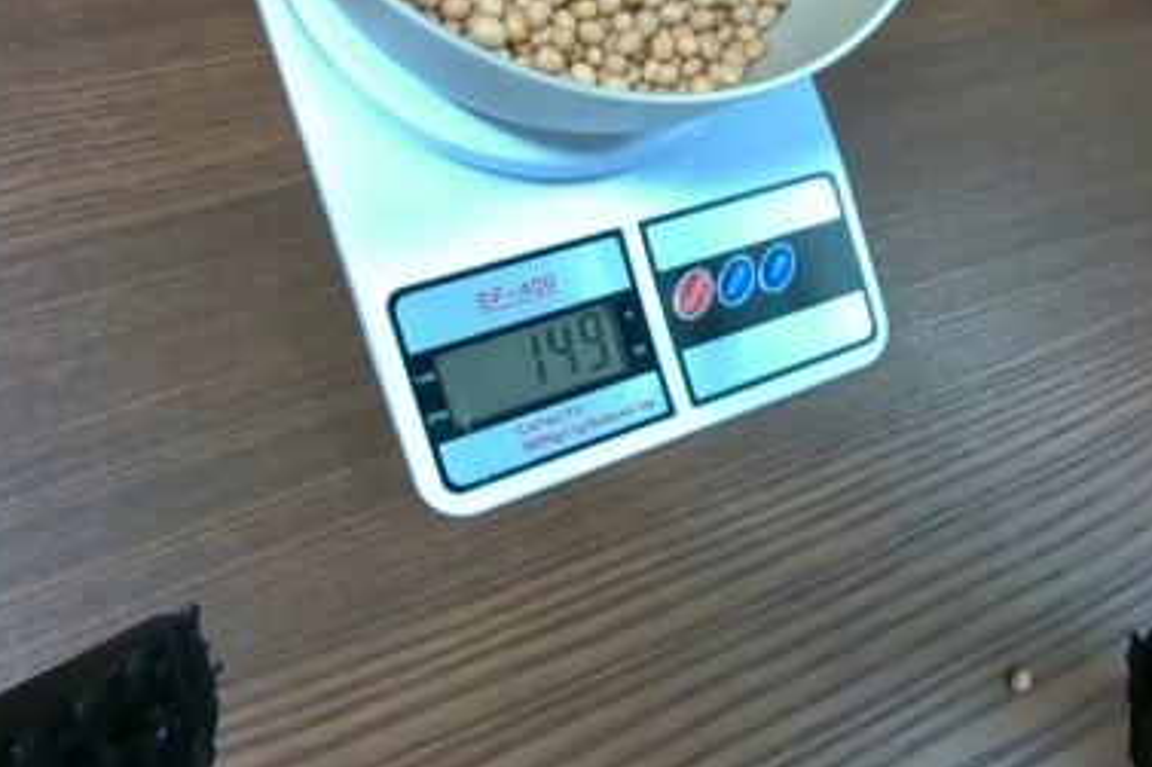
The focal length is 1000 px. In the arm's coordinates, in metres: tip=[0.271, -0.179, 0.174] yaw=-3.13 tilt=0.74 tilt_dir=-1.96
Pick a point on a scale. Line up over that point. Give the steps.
Scale: at (615, 282)
Spot straight below the gripper: (461, 591)
Offset right in the picture ≈ 0.036 m
Offset up in the picture ≈ 0.085 m
Picture right, in the arm's axes = (cos(yaw), sin(yaw)) = (cos(-3.13), sin(-3.13)) = (-1.000, -0.012)
Picture up, in the arm's axes = (-sin(yaw), cos(yaw)) = (0.012, -1.000)
Move = offset right * picture right + offset up * picture up = 0.036 * (-1.000, -0.012) + 0.085 * (0.012, -1.000) = (-0.035, -0.085) m
Target = tip + move = (0.271, -0.179) + (-0.035, -0.085) = (0.236, -0.264) m
Length of the move = sqrt((-0.035)^2 + (-0.085)^2) = 0.092 m
Lined up already (within 0.02 m)? 0.092 >= 0.02, so no
